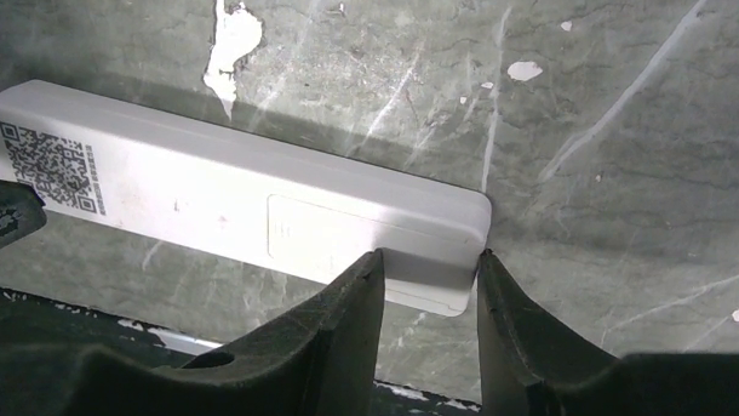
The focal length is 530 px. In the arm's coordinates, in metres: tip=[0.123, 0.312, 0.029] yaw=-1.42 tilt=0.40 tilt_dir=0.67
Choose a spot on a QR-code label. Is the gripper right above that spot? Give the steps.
QR-code label: pixel (51, 159)
Going straight down, the gripper lands at: (427, 262)
Offset right in the image: about -0.111 m
Offset up in the image: about 0.025 m
Image right, in the arm's axes = (cos(yaw), sin(yaw)) = (cos(-1.42), sin(-1.42)) = (0.150, -0.989)
Image up, in the arm's axes = (-sin(yaw), cos(yaw)) = (0.989, 0.150)
Move = offset right * image right + offset up * image up = -0.111 * (0.150, -0.989) + 0.025 * (0.989, 0.150) = (0.008, 0.114) m
Goal = tip + move = (0.123, 0.312) + (0.008, 0.114) = (0.131, 0.426) m
Length of the move = sqrt(0.008^2 + 0.114^2) = 0.114 m
Lined up (within 0.02 m)? 0.114 >= 0.02, so no
